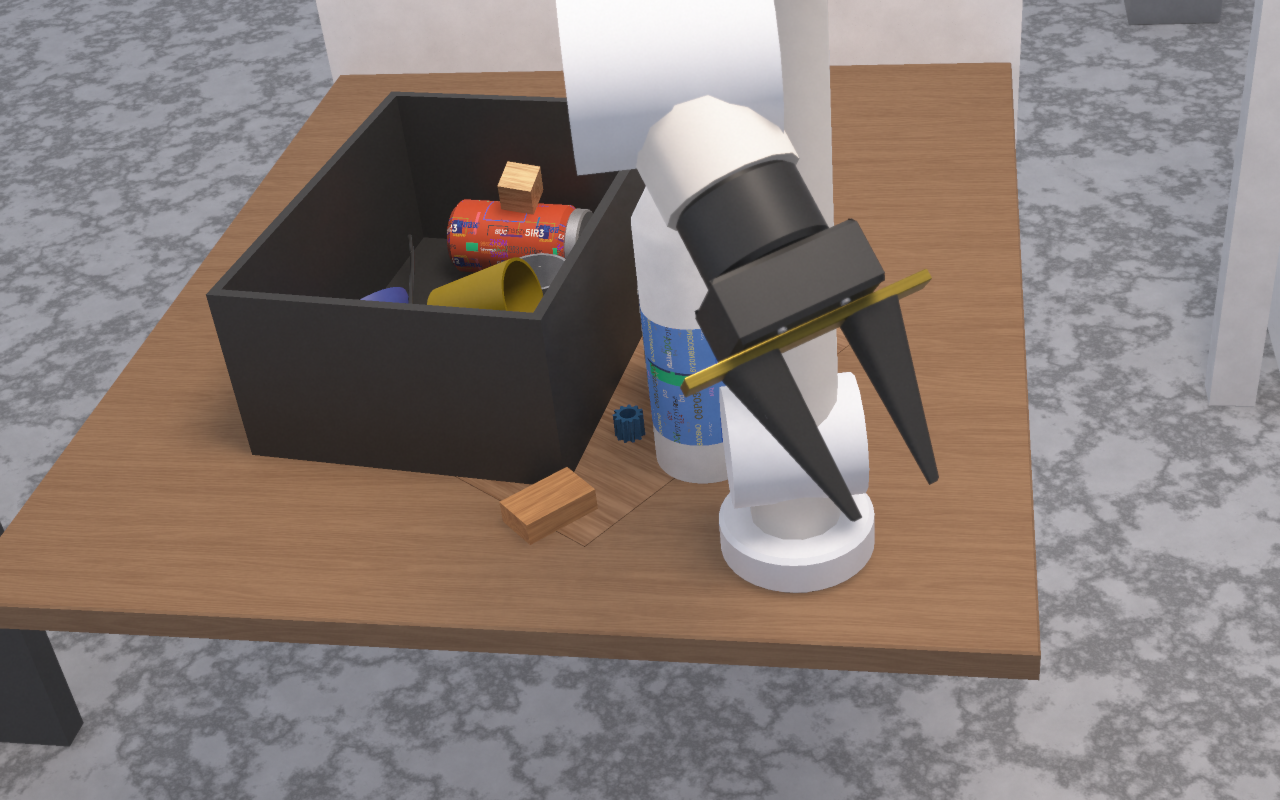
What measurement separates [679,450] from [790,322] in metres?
0.61

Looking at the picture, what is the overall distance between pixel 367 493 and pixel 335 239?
29.1 centimetres

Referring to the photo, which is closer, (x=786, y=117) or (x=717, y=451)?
(x=786, y=117)

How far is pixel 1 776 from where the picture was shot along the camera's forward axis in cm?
238.8

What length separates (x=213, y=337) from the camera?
163.7 centimetres

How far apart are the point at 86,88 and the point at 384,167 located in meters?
3.18

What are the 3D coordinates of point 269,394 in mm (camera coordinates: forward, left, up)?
(1412, 323, 5)

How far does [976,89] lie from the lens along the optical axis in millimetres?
1940

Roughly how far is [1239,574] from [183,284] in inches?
88.58

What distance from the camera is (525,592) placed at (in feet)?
4.19

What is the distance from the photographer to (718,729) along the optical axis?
91.82 inches

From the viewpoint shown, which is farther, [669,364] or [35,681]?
[35,681]

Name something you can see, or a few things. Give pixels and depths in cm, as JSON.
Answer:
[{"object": "block", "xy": [548, 505], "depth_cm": 132.9}, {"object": "gear", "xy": [629, 423], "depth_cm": 141.3}]

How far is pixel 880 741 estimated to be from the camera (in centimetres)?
228.5

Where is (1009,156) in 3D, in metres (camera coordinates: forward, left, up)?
(1.794, -0.409, 0.270)

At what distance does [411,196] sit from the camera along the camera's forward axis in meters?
1.72

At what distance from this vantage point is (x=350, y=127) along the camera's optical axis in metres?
2.02

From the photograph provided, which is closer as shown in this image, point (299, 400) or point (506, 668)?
point (299, 400)
